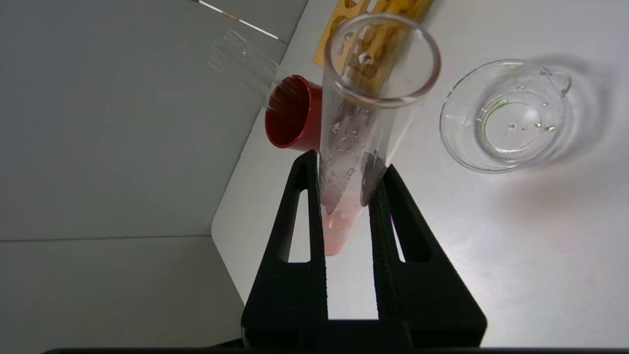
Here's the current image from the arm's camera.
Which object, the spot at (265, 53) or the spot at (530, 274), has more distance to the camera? That's the spot at (265, 53).
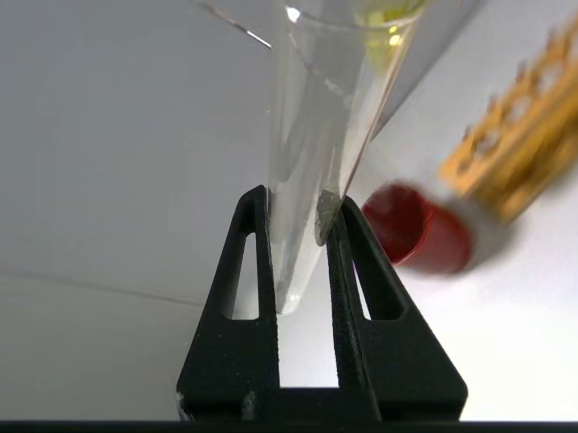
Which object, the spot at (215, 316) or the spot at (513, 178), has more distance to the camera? That's the spot at (513, 178).
